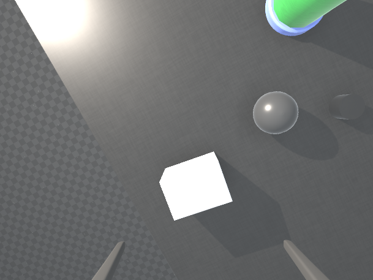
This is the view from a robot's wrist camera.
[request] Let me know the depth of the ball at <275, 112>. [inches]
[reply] ~13.3 in
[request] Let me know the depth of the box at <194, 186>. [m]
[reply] ~0.341 m
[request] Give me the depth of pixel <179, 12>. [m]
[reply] ~0.382 m
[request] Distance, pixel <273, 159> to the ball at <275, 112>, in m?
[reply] ~0.108 m
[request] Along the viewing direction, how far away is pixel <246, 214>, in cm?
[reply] ~42.9 cm
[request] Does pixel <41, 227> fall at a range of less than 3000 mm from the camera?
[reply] yes
